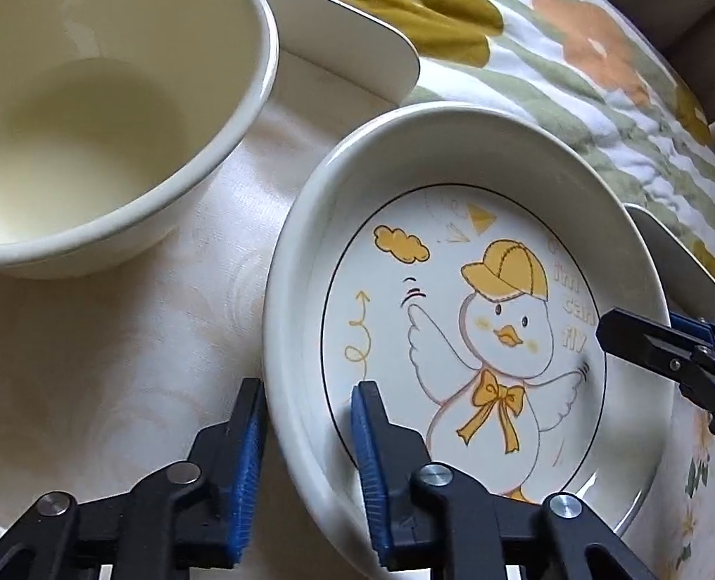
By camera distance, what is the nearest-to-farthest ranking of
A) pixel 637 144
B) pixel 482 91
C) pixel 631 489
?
1. pixel 631 489
2. pixel 482 91
3. pixel 637 144

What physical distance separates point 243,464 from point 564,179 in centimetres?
15.4

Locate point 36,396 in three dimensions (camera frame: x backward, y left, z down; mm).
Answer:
(-98, 92, 32)

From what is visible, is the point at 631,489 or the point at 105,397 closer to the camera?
the point at 105,397

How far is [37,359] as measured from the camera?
101 mm

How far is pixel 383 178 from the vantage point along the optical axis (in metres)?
0.14

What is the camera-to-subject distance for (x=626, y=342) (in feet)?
0.48

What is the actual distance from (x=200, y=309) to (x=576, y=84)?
70.3 centimetres

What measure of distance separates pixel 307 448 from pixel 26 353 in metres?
0.09

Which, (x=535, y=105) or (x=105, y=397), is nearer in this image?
(x=105, y=397)

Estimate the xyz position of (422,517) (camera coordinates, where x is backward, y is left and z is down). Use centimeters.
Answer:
(-7.1, -1.3, 4.2)

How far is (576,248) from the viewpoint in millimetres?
168

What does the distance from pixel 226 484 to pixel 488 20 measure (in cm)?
69.1

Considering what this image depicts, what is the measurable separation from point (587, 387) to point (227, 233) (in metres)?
0.14

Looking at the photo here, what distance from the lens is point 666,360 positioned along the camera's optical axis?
0.13m

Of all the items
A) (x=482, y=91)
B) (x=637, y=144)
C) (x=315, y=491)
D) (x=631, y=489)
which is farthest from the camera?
(x=637, y=144)

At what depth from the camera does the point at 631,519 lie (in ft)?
0.39

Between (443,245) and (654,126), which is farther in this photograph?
(654,126)

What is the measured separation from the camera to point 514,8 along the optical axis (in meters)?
0.59

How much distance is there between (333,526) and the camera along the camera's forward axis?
0.293ft

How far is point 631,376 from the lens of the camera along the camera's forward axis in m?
0.15

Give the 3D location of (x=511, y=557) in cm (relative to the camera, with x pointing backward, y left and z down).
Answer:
(-6.7, -3.1, 5.0)
